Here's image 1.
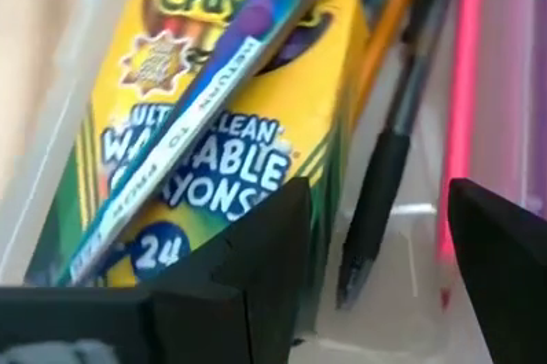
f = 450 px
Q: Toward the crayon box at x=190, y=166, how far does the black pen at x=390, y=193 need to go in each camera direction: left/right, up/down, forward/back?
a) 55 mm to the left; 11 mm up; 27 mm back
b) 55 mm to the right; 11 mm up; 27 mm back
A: a
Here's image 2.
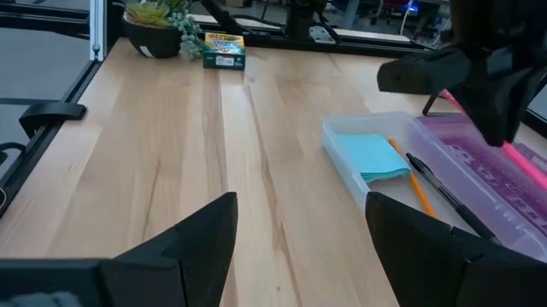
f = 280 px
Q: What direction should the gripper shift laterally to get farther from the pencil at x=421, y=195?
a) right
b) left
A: b
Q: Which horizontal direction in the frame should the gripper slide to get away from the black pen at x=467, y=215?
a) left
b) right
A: a
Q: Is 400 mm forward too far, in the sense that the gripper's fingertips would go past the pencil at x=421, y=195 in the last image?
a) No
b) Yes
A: b
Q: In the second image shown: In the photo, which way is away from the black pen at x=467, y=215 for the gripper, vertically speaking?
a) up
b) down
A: a
